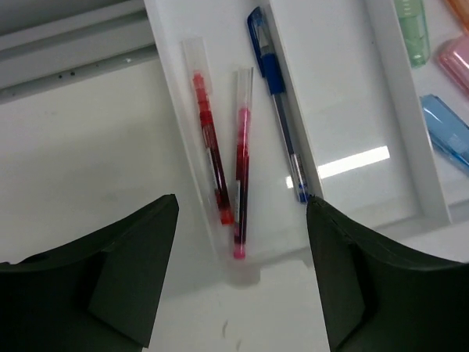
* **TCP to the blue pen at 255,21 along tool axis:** 145 mm.
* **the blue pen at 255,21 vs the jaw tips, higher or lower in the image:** Higher.
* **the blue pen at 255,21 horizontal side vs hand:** Right.
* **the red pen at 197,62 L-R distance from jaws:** 34 mm to the left.
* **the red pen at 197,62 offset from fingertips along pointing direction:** 124 mm.
